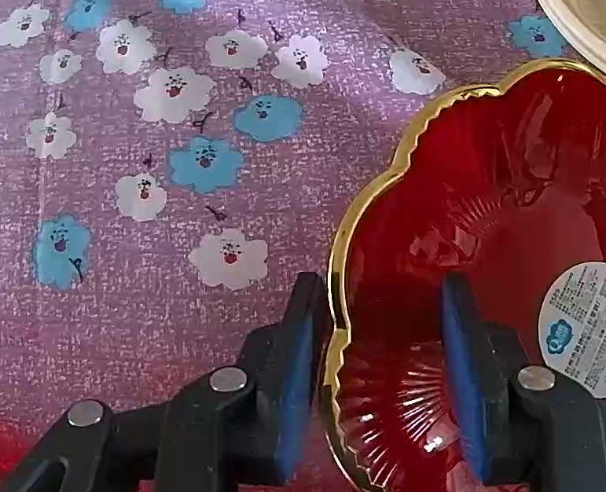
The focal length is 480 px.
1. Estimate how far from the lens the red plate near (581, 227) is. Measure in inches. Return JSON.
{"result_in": 5.3}
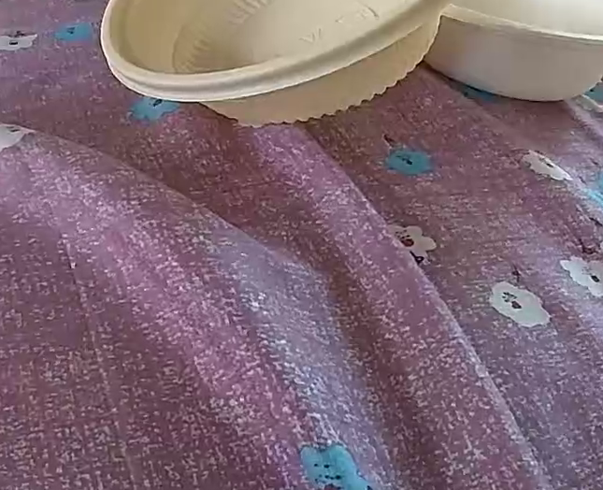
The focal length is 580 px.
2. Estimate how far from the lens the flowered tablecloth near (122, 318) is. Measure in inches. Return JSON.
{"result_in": 5.7}
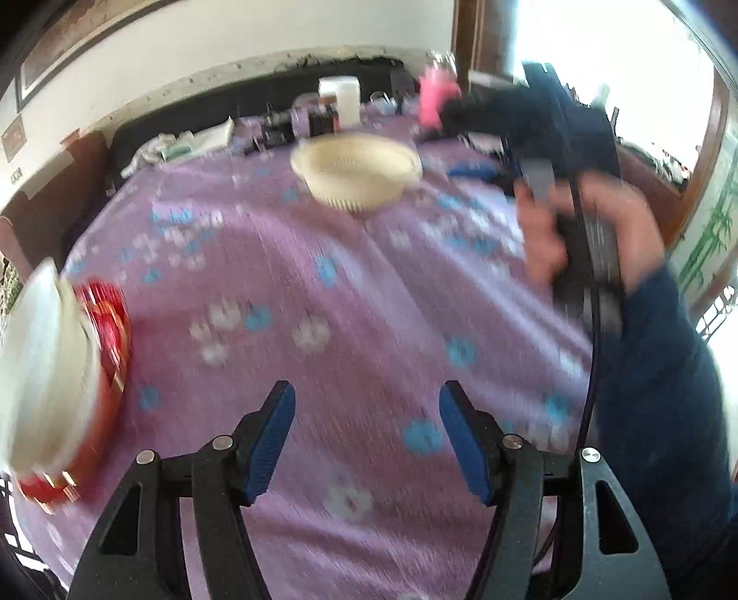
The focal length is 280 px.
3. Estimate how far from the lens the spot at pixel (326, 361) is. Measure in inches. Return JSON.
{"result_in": 7.1}
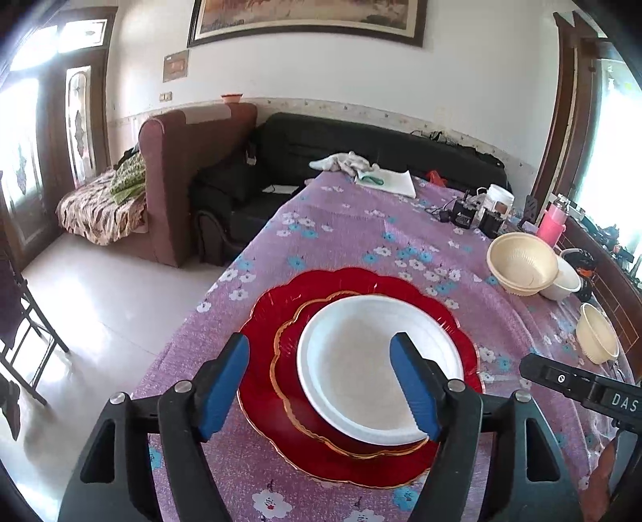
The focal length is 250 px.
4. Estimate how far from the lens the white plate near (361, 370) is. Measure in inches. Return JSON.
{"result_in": 6.9}
